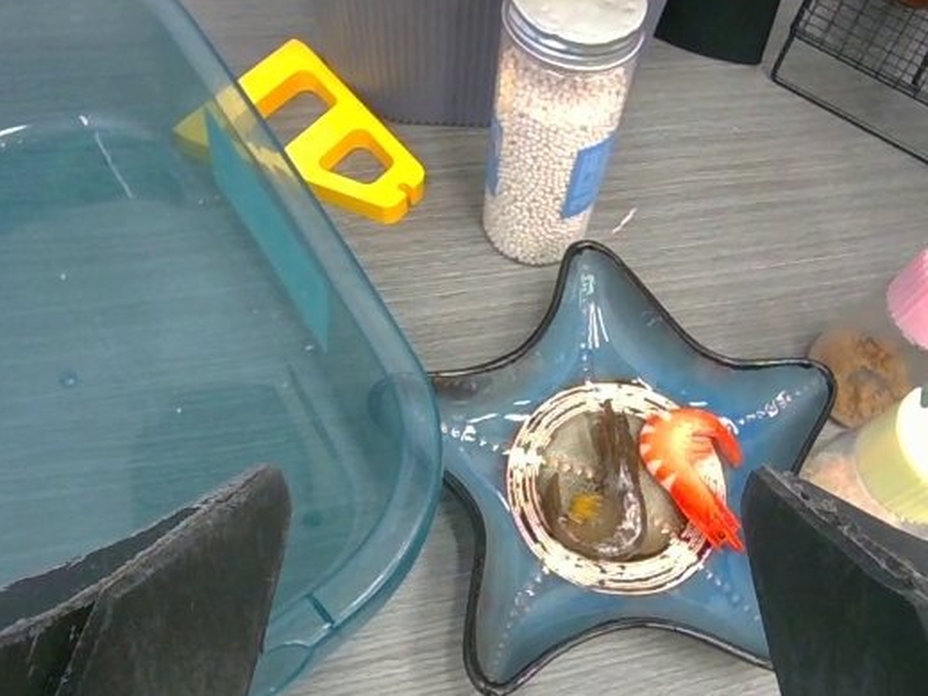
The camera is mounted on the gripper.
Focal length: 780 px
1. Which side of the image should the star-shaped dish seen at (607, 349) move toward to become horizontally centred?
left
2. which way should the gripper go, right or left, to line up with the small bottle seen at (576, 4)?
right
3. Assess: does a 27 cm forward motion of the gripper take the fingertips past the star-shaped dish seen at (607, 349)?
Yes.
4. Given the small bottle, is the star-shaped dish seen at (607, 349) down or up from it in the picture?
down
